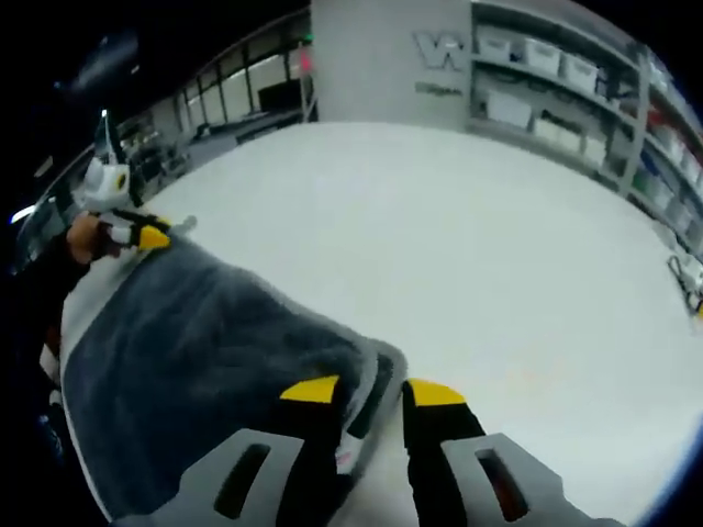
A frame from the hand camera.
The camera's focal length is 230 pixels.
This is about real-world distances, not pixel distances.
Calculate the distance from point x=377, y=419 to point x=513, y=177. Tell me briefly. approx 47.4 centimetres
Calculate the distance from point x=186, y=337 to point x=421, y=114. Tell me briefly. approx 258.9 centimetres
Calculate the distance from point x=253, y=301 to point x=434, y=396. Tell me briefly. approx 13.5 centimetres
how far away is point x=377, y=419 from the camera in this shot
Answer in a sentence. The depth is 9.6 centimetres.
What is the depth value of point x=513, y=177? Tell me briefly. Depth: 36.7 centimetres.
